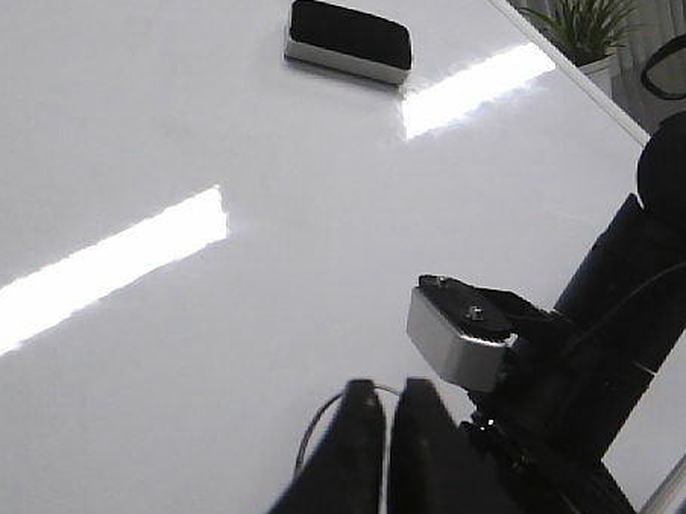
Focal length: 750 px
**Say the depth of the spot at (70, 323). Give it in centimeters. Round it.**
43 centimetres

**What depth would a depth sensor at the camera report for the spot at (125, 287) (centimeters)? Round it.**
45 centimetres

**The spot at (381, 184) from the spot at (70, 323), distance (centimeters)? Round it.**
25 centimetres

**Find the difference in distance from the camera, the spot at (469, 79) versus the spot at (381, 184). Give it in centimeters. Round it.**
12 centimetres

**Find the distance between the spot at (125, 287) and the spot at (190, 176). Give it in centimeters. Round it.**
10 centimetres

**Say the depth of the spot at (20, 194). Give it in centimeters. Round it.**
46 centimetres

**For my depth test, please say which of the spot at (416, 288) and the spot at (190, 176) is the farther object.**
The spot at (190, 176)

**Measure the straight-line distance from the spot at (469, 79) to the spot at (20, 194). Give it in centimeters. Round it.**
41 centimetres

